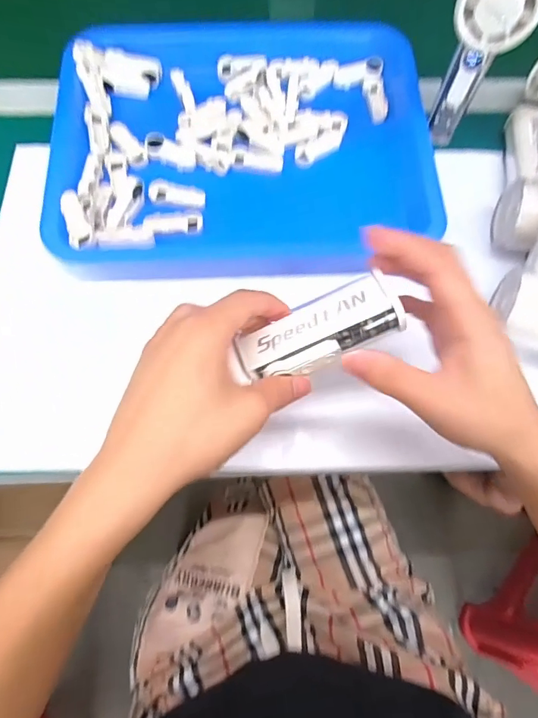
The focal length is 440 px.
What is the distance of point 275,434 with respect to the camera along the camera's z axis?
33.1 cm

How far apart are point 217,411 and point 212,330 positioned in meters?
0.042

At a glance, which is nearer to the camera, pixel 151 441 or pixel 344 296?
pixel 151 441

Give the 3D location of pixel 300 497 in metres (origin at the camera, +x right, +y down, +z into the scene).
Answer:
(0.031, 0.135, 0.434)

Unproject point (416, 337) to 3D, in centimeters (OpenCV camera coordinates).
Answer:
(10.3, -1.5, 30.9)

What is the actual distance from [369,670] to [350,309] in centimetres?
32.0

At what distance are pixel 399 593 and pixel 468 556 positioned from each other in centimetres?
69.6

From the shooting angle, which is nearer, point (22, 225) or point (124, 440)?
point (124, 440)

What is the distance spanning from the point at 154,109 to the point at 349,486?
0.432m

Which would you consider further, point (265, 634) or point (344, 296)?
point (265, 634)

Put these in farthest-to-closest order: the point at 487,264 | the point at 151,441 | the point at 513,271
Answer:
the point at 487,264 → the point at 513,271 → the point at 151,441

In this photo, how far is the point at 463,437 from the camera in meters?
0.241

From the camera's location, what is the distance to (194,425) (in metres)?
0.210

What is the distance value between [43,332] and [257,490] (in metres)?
0.273

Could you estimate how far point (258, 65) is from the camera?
442 millimetres

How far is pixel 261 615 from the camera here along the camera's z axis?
42.6cm

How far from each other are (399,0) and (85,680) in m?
1.483

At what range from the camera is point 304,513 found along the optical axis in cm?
43.1

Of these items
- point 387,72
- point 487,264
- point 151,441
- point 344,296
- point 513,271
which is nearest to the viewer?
point 151,441

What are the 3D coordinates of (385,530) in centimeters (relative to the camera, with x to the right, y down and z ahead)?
(11.5, 16.9, 43.7)

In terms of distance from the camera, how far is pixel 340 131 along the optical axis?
0.430 m

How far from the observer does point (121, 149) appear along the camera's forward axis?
0.416m

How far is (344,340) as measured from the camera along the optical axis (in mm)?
275
